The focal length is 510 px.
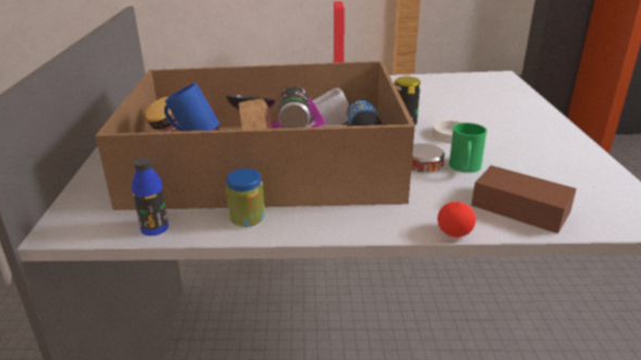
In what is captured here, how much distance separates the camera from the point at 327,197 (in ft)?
3.344

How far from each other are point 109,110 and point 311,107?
59.9 cm

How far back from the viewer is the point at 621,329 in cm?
201.6

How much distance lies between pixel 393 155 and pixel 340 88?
398 mm

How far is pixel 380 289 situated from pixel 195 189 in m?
1.352

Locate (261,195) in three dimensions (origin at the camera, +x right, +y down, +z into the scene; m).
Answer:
(-0.111, 0.029, 0.951)

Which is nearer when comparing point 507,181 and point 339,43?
point 507,181

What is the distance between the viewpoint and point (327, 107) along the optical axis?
1.236 m

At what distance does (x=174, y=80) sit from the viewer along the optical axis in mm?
1282

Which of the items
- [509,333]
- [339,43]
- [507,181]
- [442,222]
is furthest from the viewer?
[339,43]

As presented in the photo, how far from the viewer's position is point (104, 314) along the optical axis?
131.2 centimetres

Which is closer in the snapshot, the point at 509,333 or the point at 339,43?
the point at 509,333

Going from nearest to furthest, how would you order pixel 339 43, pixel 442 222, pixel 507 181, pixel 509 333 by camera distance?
pixel 442 222, pixel 507 181, pixel 509 333, pixel 339 43

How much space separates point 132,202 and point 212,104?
0.411 m

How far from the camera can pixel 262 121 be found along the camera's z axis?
104.5cm

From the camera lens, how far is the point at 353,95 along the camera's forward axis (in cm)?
132.7

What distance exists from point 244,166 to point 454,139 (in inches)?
18.21

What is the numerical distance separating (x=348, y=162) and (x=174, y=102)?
0.366 meters

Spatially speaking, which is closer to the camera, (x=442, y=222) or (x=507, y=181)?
(x=442, y=222)

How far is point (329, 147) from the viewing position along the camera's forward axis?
96.2cm

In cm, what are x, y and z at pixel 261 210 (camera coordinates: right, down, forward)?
(-11.2, 5.8, 96.4)

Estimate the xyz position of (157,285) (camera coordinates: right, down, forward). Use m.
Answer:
(-0.582, 0.375, 1.787)

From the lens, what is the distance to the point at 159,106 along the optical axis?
3.743 ft
